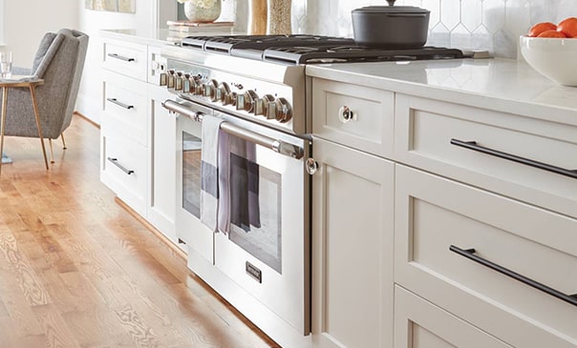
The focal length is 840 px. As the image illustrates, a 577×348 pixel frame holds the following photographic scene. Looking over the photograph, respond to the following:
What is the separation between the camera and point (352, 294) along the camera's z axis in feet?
7.09

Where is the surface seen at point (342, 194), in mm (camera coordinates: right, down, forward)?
(139, 52, 2168)

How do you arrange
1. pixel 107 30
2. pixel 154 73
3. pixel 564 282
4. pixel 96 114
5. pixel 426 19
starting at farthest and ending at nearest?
pixel 96 114 > pixel 107 30 > pixel 154 73 > pixel 426 19 > pixel 564 282

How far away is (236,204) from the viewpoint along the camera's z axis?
279 cm

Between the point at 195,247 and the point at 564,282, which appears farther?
the point at 195,247

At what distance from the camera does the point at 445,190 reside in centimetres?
173

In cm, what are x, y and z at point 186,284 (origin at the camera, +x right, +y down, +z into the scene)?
(-40, 43, 329)

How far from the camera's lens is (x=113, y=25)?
681 cm

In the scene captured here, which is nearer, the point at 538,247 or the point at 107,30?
the point at 538,247

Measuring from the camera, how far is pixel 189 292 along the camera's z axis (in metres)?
3.20

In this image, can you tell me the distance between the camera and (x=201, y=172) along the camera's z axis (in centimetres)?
306

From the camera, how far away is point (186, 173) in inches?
131

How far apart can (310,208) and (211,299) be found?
93 centimetres

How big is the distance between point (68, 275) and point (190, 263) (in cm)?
49

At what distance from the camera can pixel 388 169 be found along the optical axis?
76.0 inches

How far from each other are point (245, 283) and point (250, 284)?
0.04 meters

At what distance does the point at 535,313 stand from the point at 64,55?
4607 mm

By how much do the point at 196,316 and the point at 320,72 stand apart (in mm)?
1148

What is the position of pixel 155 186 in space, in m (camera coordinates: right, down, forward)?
(-0.61, 0.06, 3.87)

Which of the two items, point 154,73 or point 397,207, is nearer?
point 397,207

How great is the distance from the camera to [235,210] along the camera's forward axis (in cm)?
281

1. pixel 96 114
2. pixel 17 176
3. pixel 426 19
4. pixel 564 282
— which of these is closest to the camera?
pixel 564 282

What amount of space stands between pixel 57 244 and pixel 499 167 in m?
2.70
